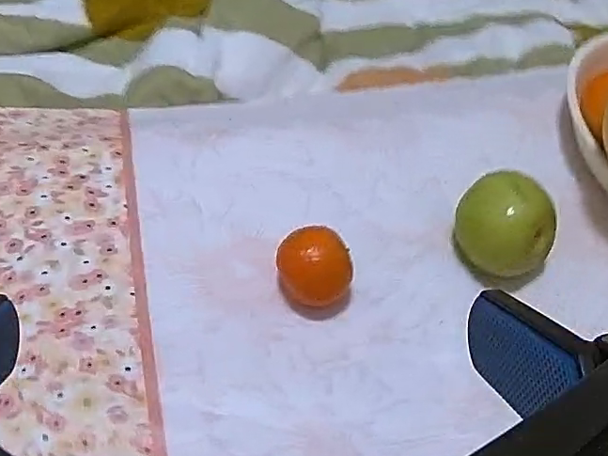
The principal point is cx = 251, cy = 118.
Express the location of the small orange mandarin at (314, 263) relative to the camera as a 3D vector in centimeters, with the axes being x right, y down, z forward.
[3.1, 5.5, 31.1]
From the gripper camera's point of view, where exactly is the green apple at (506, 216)? Please answer with x, y, z in centimeters using the axes x right, y down, z forward.
[12.5, 3.7, 31.8]
